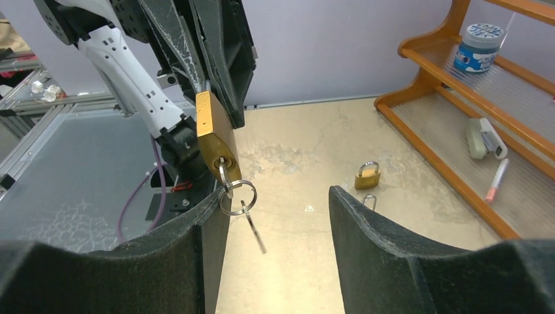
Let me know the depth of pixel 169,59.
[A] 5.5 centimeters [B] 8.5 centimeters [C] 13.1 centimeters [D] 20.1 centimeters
D
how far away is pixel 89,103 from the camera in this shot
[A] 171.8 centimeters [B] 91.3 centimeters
B
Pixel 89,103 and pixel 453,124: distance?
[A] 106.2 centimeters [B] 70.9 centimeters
A
